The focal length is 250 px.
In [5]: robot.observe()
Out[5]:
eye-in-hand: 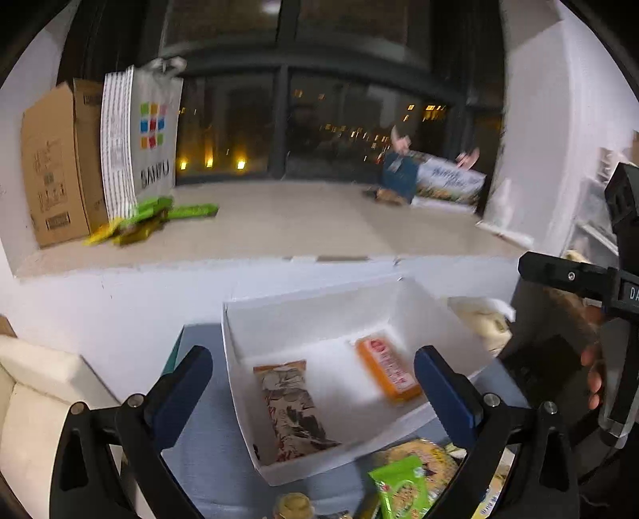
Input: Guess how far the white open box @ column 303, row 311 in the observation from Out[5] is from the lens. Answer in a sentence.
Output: The white open box @ column 303, row 311 in the observation from Out[5] lies at roughly 337 mm from the camera.
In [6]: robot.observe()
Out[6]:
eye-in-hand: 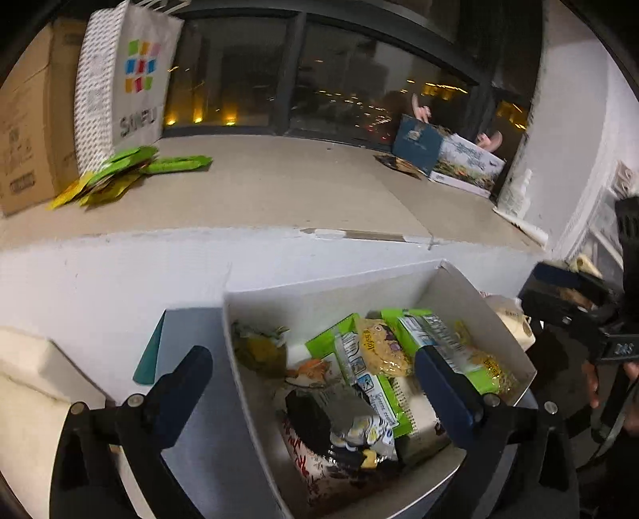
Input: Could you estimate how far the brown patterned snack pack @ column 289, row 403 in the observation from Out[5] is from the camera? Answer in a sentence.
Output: Judging by eye, the brown patterned snack pack @ column 289, row 403 in the observation from Out[5] is 247 mm from the camera.
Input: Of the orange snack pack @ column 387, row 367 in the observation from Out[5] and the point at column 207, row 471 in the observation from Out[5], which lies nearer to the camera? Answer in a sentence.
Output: Between the orange snack pack @ column 387, row 367 in the observation from Out[5] and the point at column 207, row 471 in the observation from Out[5], the one more in the foreground is the point at column 207, row 471 in the observation from Out[5].
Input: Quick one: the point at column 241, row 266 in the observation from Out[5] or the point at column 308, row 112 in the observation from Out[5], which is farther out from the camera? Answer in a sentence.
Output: Between the point at column 308, row 112 in the observation from Out[5] and the point at column 241, row 266 in the observation from Out[5], the one lying at greater depth is the point at column 308, row 112 in the observation from Out[5].
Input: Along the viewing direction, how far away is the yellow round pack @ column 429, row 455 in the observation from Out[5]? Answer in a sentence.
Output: The camera depth at the yellow round pack @ column 429, row 455 in the observation from Out[5] is 218 mm.
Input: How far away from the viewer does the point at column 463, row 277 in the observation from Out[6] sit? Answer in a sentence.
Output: Judging by eye, the point at column 463, row 277 in the observation from Out[6] is 283 mm from the camera.
